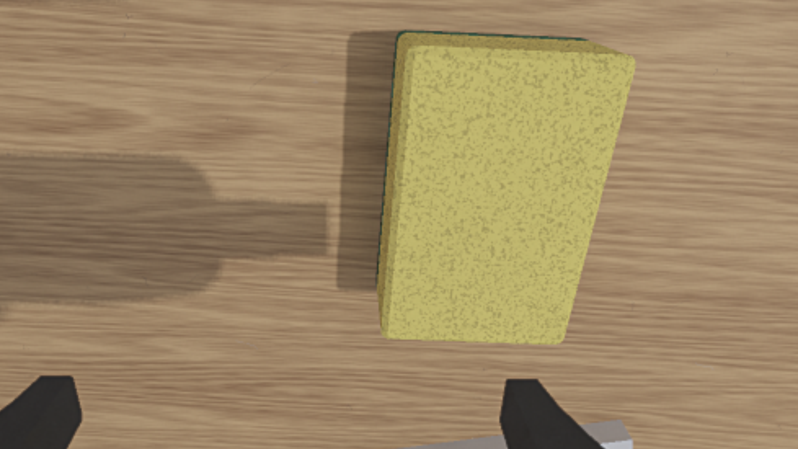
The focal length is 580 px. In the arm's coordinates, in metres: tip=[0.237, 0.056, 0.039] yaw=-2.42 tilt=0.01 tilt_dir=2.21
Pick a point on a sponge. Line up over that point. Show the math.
Sponge: at (493, 182)
Going straight down, the gripper lands at: (312, 208)
Error right in the image ≈ 0.052 m
Error up in the image ≈ 0.023 m
Image right, in the arm's axes = (cos(yaw), sin(yaw)) = (cos(-2.42), sin(-2.42)) = (-0.751, -0.661)
Image up, in the arm's axes = (-sin(yaw), cos(yaw)) = (0.661, -0.751)
Move = error right * image right + error up * image up = 0.052 * (-0.751, -0.661) + 0.023 * (0.661, -0.751) = (-0.024, -0.052) m
Target = tip + move = (0.237, 0.056) + (-0.024, -0.052) = (0.213, 0.004) m
Length of the move = sqrt((-0.024)^2 + (-0.052)^2) = 0.057 m
Lined up before moving (within 0.02 m)? 0.057 >= 0.02, so no
